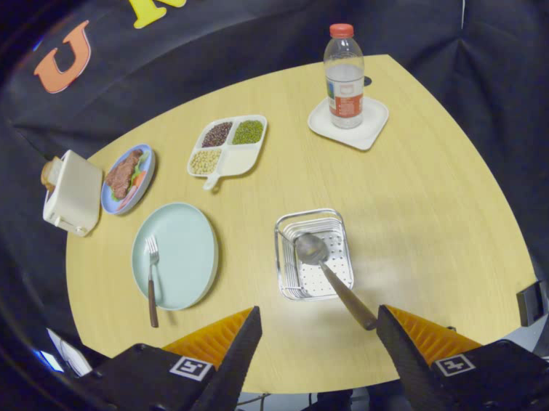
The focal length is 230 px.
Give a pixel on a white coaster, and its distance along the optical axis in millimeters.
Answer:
(348,127), 387 millimeters

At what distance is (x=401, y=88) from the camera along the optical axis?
1.365ft

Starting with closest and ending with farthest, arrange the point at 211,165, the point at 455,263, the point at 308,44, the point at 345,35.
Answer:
the point at 345,35
the point at 455,263
the point at 211,165
the point at 308,44

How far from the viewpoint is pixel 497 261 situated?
215 mm

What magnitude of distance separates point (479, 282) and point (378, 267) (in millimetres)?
161

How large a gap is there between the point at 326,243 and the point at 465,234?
0.690 feet

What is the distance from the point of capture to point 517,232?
0.216 metres

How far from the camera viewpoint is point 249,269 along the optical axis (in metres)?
0.339

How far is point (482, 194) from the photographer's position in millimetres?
266

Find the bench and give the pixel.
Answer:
[435, 232]

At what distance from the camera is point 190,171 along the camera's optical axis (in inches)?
17.59

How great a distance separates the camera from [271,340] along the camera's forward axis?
280 mm

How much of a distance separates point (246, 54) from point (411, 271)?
0.760 metres

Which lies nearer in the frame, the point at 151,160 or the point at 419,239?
the point at 419,239

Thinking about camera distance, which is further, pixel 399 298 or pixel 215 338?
pixel 399 298

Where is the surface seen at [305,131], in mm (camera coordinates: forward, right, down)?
(426, 54, -162)

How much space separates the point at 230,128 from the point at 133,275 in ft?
1.297

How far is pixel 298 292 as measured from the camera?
28.1 centimetres

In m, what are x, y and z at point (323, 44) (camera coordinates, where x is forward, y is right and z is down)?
(0.555, 0.115, -0.584)
